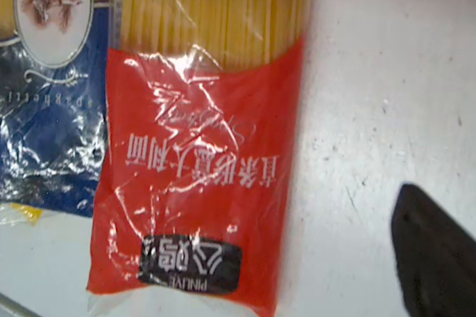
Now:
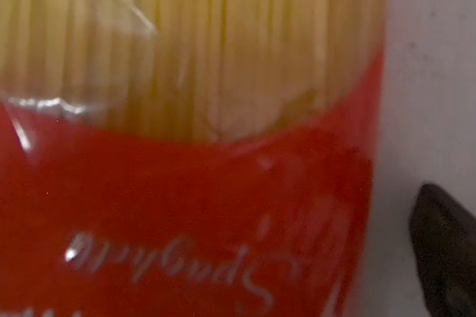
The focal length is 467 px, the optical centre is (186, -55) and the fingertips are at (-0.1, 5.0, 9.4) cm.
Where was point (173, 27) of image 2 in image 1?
[204, 23]
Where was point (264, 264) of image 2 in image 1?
[245, 124]
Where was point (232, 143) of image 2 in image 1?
[231, 72]
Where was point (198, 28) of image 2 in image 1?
[216, 25]
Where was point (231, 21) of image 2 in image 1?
[230, 22]
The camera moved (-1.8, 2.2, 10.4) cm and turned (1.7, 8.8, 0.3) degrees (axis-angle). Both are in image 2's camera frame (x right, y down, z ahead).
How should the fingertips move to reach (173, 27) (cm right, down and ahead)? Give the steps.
Same point in image 1: (204, 23)
Lens distortion: small
With the camera's turn undone = (204, 23) rotated by (-1.7, -8.8, -0.3) degrees = (132, 38)
Disparity in x = 132 - 173 = -41 px
Pixels from centre = 132 - 186 = -54 px
Depth = (focal length * move right - pixels from centre * move ahead) / disparity = (467 * (-1.8) - (-54) * 10.4) / (-41) = (-840.6 - (-561.6)) / (-41) = -279 / (-41) = 6.8 cm
Right of the camera = (x - centre x) * depth / focal length = (173 - 186) * 6.8 / 467 = -0.2 cm
Down from the camera = (y - centre y) * depth / focal length = (27 - (-55)) * 6.8 / 467 = 1.2 cm
From the fingertips = (right, down, depth) - fingertips = (-0.2, 1.2, 6.8) - (-0.1, 5.0, 9.4) = (-0.1, -3.8, -2.6) cm
Between the fingers? no
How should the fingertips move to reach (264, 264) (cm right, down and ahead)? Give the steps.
Same point in image 1: (245, 124)
Lens distortion: small
With the camera's turn undone = (245, 124) rotated by (-1.7, -8.8, -0.3) degrees = (174, 139)
Disparity in y = 139 - 264 = -125 px
Pixels from centre = 139 - (-55) = 194 px
Depth = (focal length * move down - pixels from centre * move ahead) / disparity = (467 * 2.2 - 194 * 10.4) / (-125) = (1027.4 - 2017.6) / (-125) = -990.2 / (-125) = 7.9 cm
Right of the camera ≈ 1.3 cm
Down from the camera ≈ 5.1 cm
From the fingertips = (right, down, depth) - fingertips = (1.3, 5.1, 7.9) - (-0.1, 5.0, 9.4) = (1.4, 0.1, -1.5) cm
Between the fingers? yes
